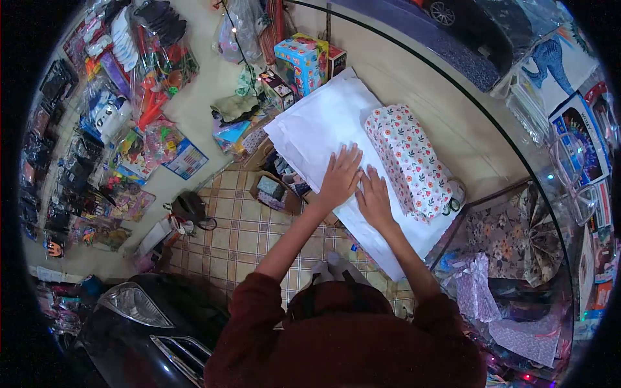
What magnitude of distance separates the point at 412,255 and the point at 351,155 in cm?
28.1

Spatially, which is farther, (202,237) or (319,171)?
(202,237)

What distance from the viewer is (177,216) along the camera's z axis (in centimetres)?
129.6

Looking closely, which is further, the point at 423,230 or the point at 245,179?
the point at 245,179

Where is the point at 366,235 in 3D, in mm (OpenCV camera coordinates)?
(104, 105, 463)

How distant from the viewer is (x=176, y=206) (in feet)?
4.191

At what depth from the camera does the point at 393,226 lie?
0.428 meters

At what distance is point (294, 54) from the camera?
392 mm

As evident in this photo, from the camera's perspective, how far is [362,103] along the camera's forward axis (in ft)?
1.754

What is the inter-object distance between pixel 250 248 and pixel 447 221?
1.357m

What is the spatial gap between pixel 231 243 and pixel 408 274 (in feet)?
4.556

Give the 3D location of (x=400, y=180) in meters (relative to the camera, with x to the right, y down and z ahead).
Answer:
(0.179, -0.027, 0.442)

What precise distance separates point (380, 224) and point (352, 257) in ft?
3.623

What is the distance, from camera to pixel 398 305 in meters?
1.297

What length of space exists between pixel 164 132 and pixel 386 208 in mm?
1180

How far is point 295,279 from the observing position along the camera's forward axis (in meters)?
1.353

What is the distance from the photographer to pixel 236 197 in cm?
152.8

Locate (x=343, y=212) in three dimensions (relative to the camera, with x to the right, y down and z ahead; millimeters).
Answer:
(47, 50, 479)

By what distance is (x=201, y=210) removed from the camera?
1.462 metres

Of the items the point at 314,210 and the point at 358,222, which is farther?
the point at 358,222

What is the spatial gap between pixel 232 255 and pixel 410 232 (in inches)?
54.04
